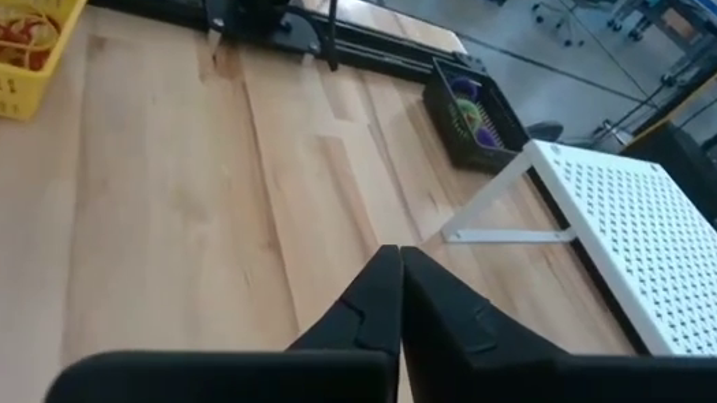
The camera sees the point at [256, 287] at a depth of 317 mm.
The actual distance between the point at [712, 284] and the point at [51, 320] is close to 464 mm.
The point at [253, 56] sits 474 mm from the camera.
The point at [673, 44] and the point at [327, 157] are 4968 mm apart.
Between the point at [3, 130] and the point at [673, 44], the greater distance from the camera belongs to the point at [673, 44].
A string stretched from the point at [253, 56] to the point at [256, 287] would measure 271 mm.
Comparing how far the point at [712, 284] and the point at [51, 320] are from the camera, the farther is the point at [712, 284].
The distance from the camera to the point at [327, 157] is 433 mm.
